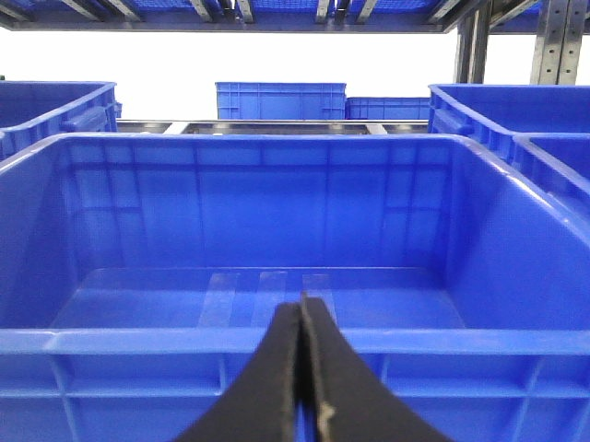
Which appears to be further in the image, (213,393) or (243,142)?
(243,142)

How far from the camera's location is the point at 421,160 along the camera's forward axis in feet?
1.58

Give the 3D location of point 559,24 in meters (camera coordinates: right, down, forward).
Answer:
(0.839, -0.585, 1.438)

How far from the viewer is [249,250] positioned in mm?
522

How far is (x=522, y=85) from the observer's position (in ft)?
2.58

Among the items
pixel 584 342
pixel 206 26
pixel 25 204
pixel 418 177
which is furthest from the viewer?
pixel 206 26

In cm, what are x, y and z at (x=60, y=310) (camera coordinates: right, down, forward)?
(-23.0, 10.0, 45.5)

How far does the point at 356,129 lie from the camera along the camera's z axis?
1162mm

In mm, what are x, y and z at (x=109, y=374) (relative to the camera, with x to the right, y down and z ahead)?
(-79, 71, 198)

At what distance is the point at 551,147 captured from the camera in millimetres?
483

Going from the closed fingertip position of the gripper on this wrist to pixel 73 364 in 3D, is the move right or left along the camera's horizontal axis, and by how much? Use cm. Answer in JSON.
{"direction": "left", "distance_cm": 9.7}

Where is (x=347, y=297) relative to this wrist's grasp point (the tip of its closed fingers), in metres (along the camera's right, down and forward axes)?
(0.056, 0.062, 0.370)

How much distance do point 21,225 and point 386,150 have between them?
35.0 centimetres

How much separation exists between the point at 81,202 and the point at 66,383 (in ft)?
1.09

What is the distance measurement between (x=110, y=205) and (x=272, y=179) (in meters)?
0.18

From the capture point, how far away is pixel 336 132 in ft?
3.83

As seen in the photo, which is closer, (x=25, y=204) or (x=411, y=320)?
(x=25, y=204)

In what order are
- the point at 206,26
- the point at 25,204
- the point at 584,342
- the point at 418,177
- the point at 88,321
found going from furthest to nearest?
the point at 206,26
the point at 418,177
the point at 88,321
the point at 25,204
the point at 584,342

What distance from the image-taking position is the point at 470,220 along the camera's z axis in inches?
17.13

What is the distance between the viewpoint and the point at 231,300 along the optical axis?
0.48 metres

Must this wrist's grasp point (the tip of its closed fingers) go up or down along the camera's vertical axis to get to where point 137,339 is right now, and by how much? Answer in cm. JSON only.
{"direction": "down", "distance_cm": 2.1}

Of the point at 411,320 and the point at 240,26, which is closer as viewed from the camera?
the point at 411,320

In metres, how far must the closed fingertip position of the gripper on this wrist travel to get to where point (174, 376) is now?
0.11

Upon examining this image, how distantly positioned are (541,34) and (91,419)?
5.448 feet

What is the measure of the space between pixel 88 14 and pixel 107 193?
177.4cm

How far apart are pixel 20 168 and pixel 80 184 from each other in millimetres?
90

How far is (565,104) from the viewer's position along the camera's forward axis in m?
0.79
